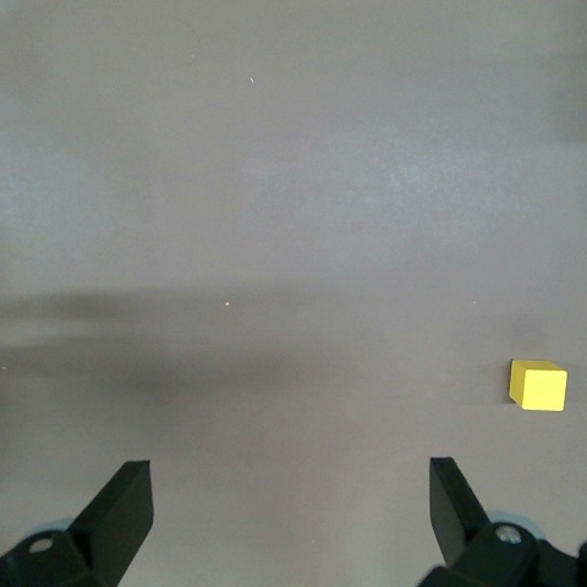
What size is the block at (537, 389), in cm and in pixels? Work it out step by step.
Physical size ≈ 6.1 cm
Edges: (536, 408), (540, 360)
Size in the image = √((540 − 536)² + (408 − 360)²) = 48 px
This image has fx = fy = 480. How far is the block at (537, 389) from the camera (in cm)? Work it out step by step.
Depth = focal length × physical size ÷ size in the image = 480 × 6.1 ÷ 48 = 61.0 cm
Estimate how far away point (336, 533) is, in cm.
64.9
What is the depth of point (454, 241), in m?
0.59
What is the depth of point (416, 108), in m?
0.57
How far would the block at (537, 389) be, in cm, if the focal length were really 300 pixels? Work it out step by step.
Depth = focal length × physical size ÷ size in the image = 300 × 6.1 ÷ 48 = 38.1 cm
